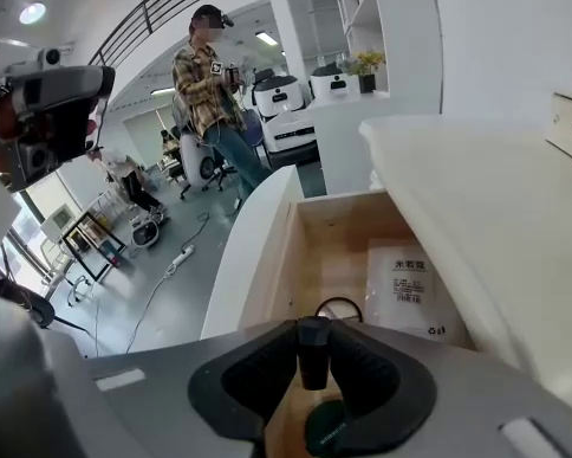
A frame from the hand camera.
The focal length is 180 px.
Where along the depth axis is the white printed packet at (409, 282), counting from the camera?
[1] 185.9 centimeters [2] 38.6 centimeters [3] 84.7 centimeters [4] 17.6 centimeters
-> 4
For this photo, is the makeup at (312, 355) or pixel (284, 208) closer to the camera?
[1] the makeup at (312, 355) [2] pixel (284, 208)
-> 1
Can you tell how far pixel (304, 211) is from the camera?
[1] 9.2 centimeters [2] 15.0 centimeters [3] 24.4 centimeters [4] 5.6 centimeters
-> 3
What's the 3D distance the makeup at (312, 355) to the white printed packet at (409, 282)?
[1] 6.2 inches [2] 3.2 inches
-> 1
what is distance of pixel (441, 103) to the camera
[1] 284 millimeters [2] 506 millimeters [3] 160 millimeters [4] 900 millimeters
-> 2
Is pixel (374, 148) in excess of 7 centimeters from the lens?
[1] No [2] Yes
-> 2
